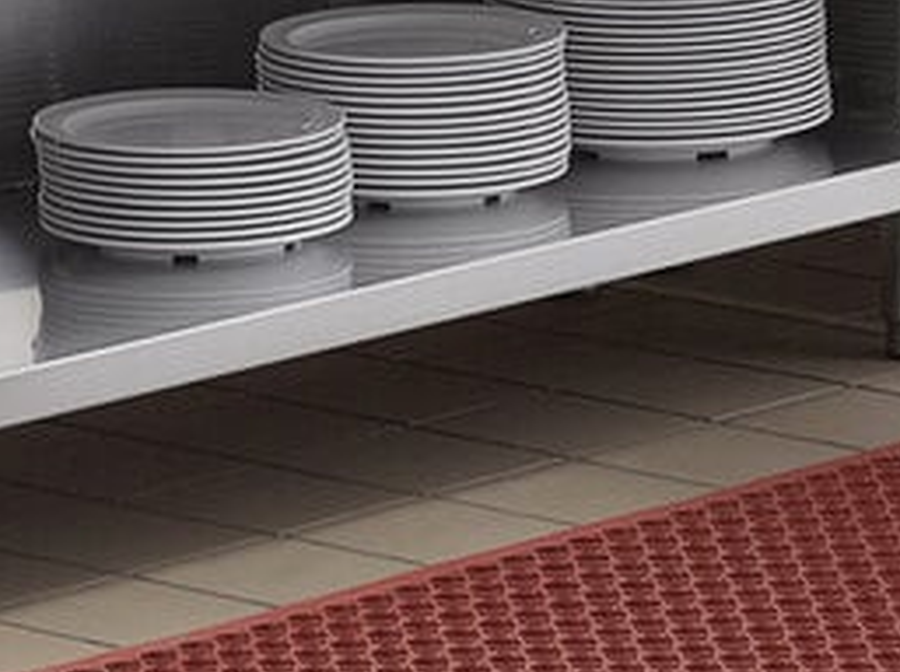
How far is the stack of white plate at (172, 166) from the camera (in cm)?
680.2
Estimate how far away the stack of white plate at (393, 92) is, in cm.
708.4
